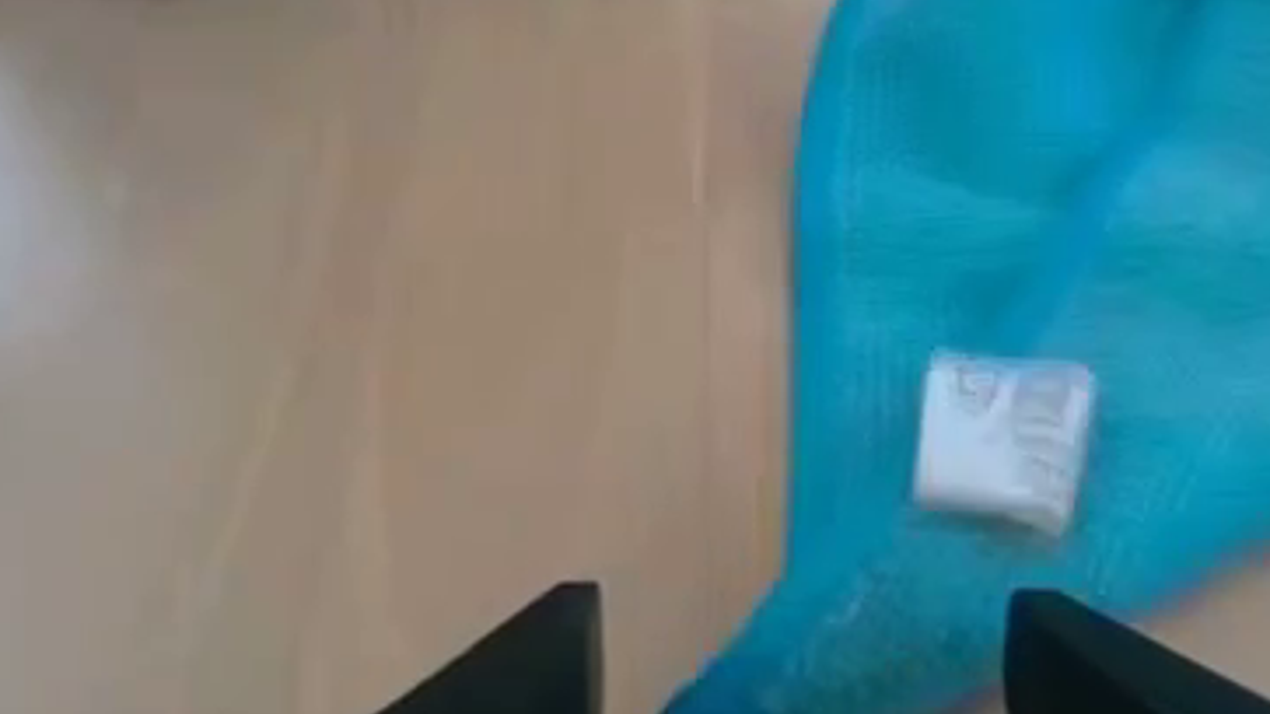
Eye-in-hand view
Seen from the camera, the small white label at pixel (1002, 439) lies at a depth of 5 in.
